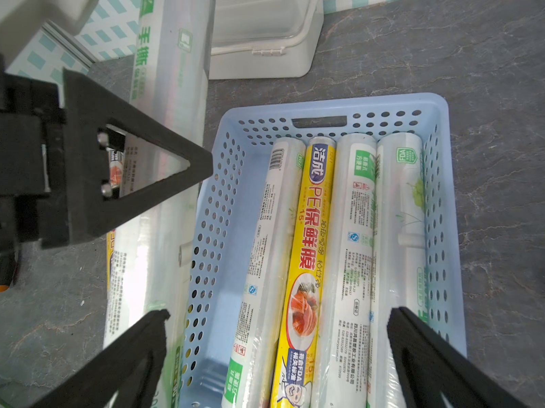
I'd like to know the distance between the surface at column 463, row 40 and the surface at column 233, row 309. 48.4 centimeters.
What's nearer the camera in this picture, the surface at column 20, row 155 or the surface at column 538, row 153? The surface at column 20, row 155.
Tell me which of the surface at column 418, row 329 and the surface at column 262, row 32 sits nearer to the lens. The surface at column 418, row 329.
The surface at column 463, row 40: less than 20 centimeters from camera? No.
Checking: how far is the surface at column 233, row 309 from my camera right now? 30.3 centimeters.
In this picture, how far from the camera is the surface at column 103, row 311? 37.0 centimeters.
